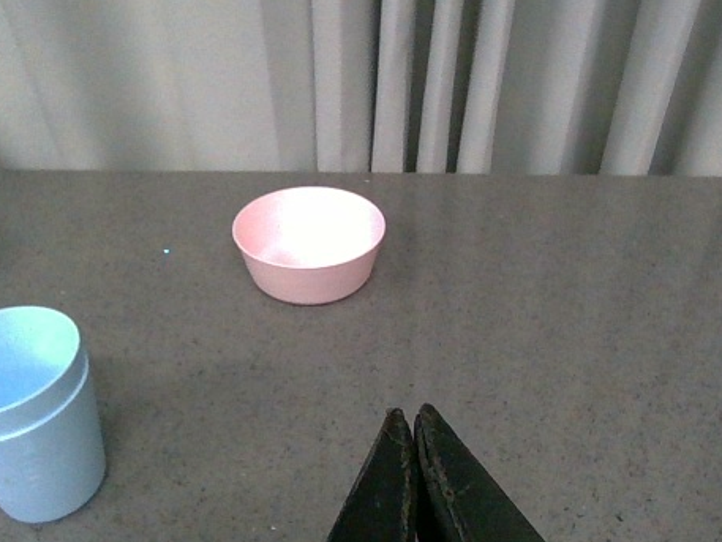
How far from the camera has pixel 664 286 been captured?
51.2 cm

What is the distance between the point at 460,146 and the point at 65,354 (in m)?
0.462

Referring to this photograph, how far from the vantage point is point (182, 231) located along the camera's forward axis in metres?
0.576

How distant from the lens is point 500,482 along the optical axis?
353mm

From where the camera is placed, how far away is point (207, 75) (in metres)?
0.628

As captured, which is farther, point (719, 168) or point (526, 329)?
point (719, 168)

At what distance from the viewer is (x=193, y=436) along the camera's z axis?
1.245ft

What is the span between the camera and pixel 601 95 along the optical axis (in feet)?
2.144

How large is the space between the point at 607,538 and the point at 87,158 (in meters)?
0.619

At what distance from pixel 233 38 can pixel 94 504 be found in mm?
440

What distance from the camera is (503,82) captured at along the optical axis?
2.043ft

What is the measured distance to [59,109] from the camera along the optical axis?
0.649m

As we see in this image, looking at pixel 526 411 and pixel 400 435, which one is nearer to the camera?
pixel 400 435

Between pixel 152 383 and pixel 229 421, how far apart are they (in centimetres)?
6.6

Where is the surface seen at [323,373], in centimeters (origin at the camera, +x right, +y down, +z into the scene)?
(-2.6, 7.0, 42.6)

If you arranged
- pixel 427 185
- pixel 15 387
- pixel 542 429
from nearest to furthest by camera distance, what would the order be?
1. pixel 15 387
2. pixel 542 429
3. pixel 427 185

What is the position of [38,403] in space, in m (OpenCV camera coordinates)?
(-0.146, 0.060, 0.283)

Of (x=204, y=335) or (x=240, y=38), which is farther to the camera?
(x=240, y=38)

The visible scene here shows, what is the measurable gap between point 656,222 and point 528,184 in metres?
0.132

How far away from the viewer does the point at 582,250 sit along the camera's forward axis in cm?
55.7

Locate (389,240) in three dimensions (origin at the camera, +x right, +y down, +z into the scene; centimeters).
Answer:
(2.6, -2.7, 56.6)

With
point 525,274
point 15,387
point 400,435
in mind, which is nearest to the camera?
point 400,435

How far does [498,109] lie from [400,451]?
603 millimetres
